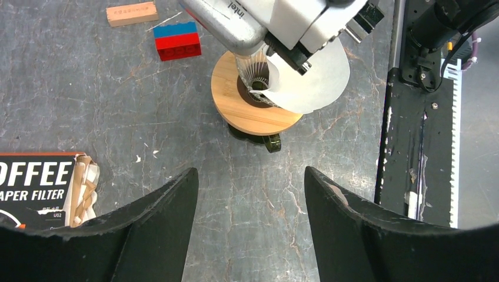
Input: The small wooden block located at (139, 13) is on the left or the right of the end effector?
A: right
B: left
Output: B
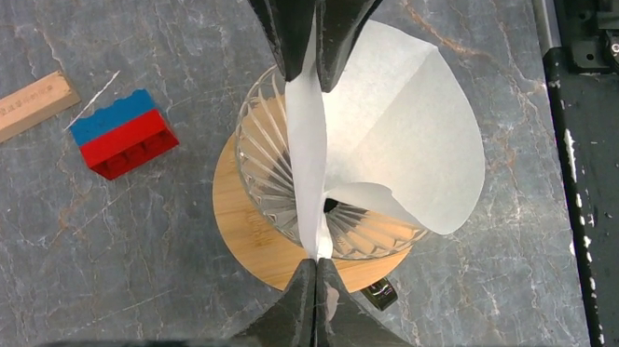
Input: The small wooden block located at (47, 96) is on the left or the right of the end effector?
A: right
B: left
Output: B
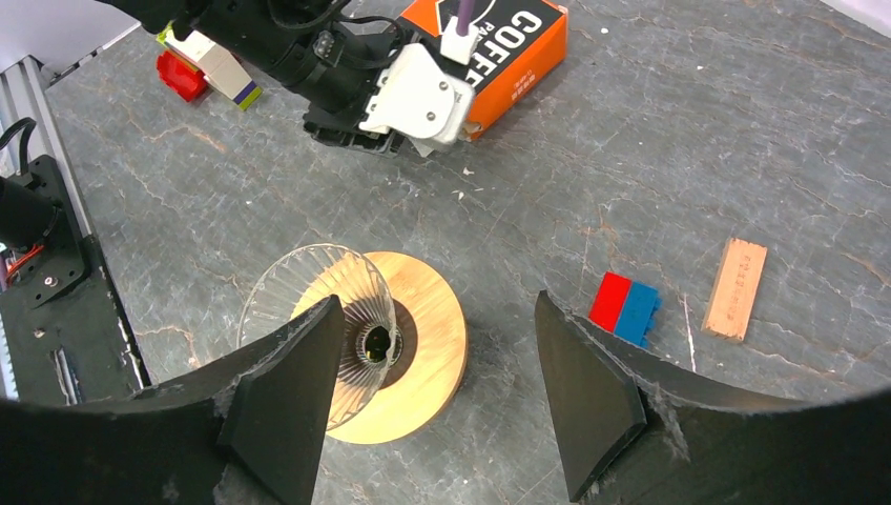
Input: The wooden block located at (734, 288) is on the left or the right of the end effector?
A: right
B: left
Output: A
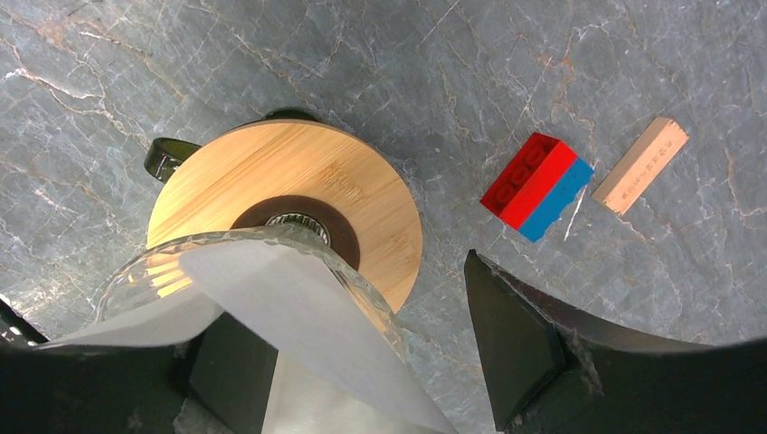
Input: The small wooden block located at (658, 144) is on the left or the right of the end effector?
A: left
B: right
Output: B
